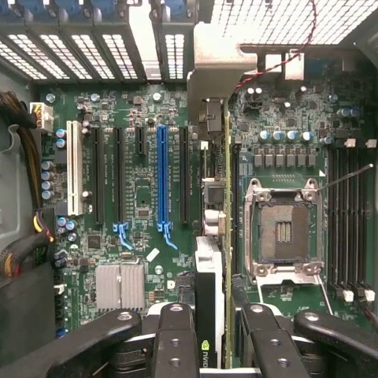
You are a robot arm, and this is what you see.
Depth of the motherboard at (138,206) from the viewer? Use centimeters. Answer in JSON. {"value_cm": 29.7}
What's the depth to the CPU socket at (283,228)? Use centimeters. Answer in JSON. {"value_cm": 29.8}
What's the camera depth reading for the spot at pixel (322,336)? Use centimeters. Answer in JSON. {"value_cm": 9.1}
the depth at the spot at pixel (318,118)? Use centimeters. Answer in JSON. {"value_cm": 29.9}
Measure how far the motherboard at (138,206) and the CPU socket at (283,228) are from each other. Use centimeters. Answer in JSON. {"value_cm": 14.2}
